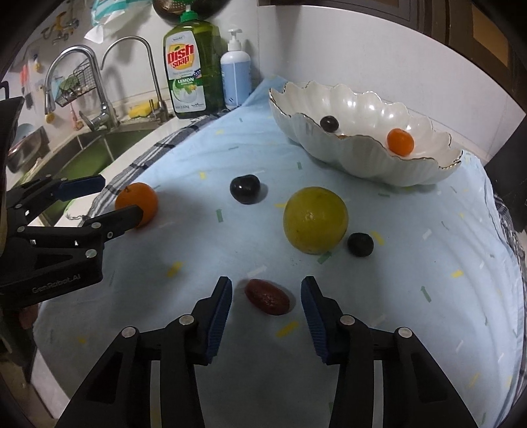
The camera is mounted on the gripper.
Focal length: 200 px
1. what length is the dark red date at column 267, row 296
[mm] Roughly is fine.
Around 33 mm.
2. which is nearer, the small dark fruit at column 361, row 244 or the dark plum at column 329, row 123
The small dark fruit.
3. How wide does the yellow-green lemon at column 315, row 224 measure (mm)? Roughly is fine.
Around 46 mm.
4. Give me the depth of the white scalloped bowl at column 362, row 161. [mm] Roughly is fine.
Around 163 mm.
